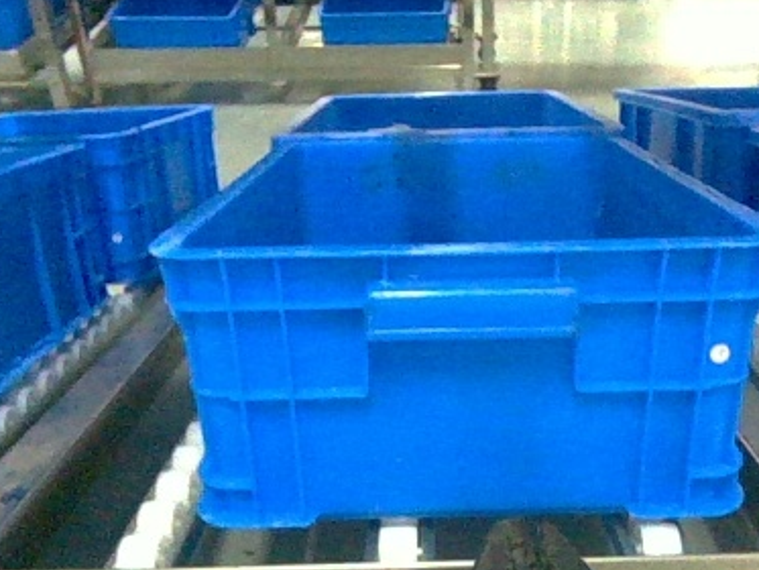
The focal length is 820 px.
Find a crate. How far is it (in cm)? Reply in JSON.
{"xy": [432, 326], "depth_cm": 40.1}
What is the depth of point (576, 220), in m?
0.815
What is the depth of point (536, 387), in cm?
43.1
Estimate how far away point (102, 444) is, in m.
0.585
